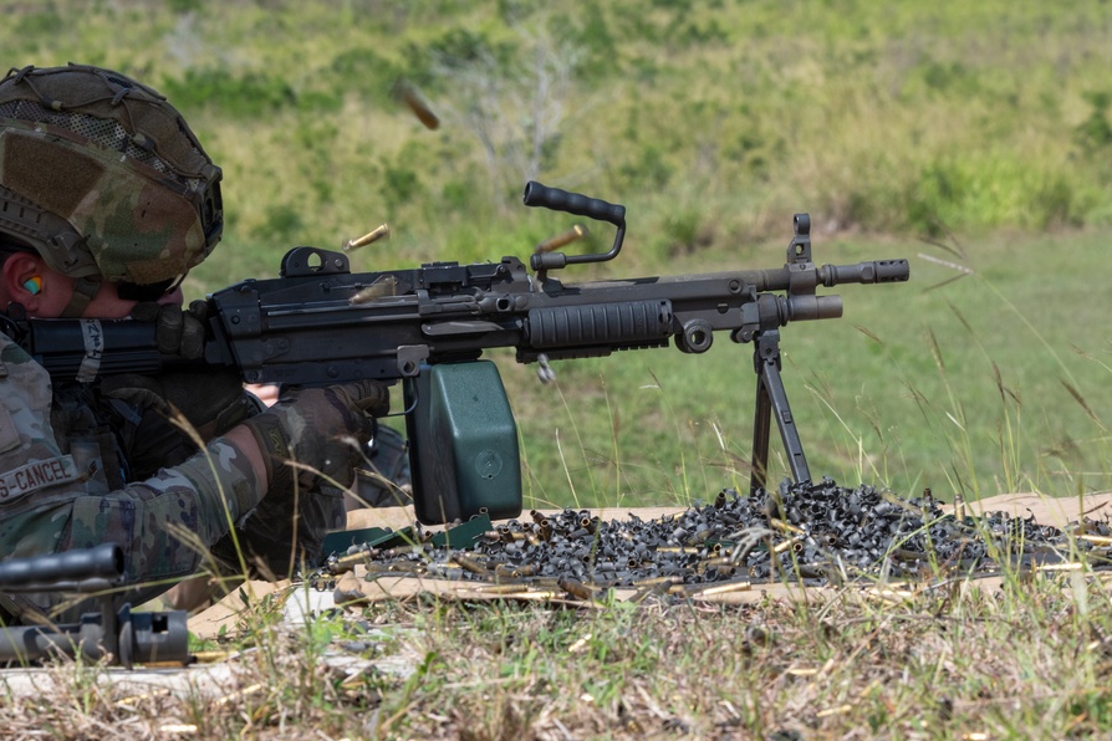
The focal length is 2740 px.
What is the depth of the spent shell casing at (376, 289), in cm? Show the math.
Edges: (349, 298), (397, 285)
Real size: about 15.5 cm
Size in pixels = sqrt((397 - 349)^2 + (298 - 285)^2) = 50 px
Distance = focal length * real size / size in pixels = 2740 * 15.5 / 50 = 849.4 cm
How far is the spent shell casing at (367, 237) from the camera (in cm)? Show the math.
Edges: (345, 250), (390, 228)
Real size: about 16.2 cm
Size in pixels = sqrt((390 - 345)^2 + (250 - 228)^2) = 50 px
Distance = focal length * real size / size in pixels = 2740 * 16.2 / 50 = 887.8 cm
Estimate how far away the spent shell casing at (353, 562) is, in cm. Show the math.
Edges: (329, 570), (372, 554)
Real size: about 12.5 cm
Size in pixels = sqrt((372 - 329)^2 + (570 - 554)^2) = 46 px
Distance = focal length * real size / size in pixels = 2740 * 12.5 / 46 = 744.6 cm
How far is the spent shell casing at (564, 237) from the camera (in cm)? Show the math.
Edges: (535, 253), (586, 227)
Real size: about 18.4 cm
Size in pixels = sqrt((586 - 535)^2 + (253 - 227)^2) = 57 px
Distance = focal length * real size / size in pixels = 2740 * 18.4 / 57 = 884.5 cm
